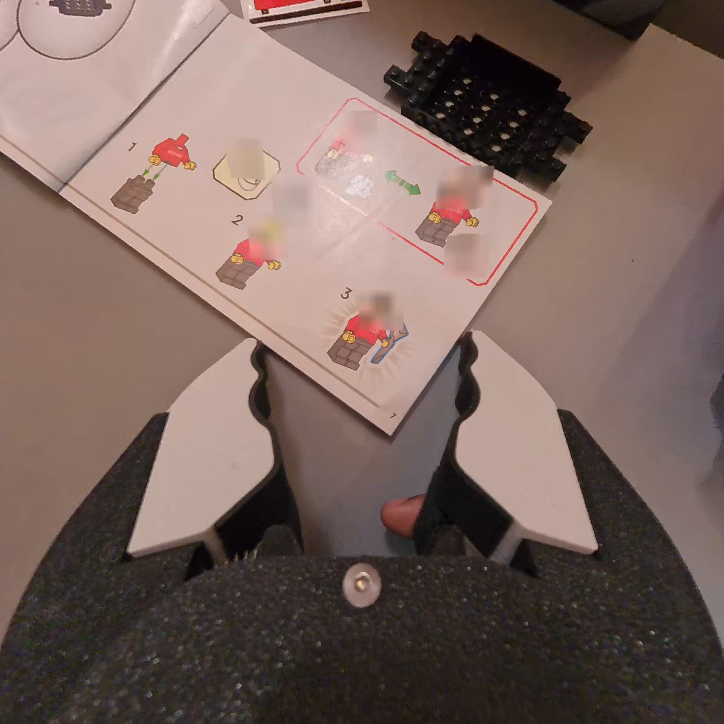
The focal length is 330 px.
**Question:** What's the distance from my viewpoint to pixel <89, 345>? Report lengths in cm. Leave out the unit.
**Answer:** 14.6

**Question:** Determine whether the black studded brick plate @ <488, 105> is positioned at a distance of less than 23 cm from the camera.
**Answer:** Yes

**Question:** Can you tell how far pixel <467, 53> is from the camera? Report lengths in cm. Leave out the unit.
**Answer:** 15.9

